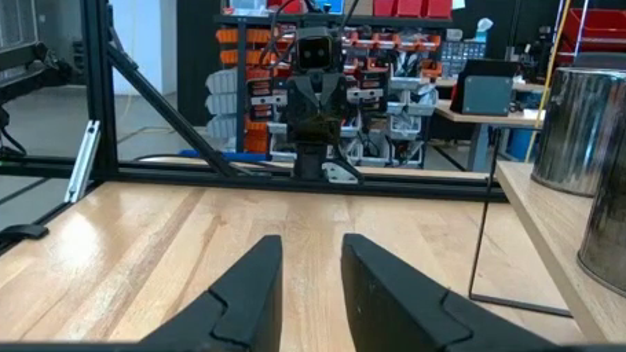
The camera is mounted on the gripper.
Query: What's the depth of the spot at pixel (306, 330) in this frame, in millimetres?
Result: 395 millimetres
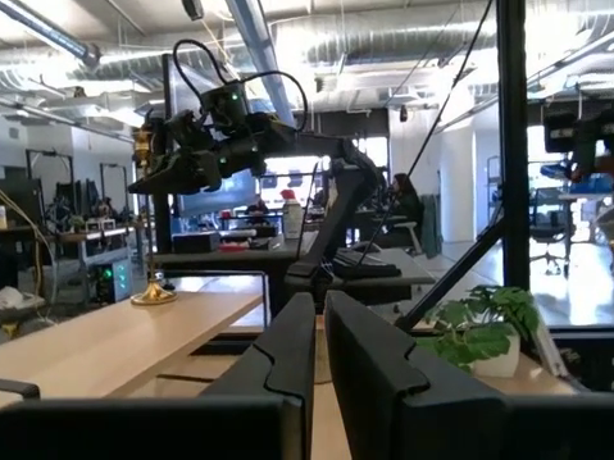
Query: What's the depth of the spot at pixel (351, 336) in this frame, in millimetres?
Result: 81 millimetres
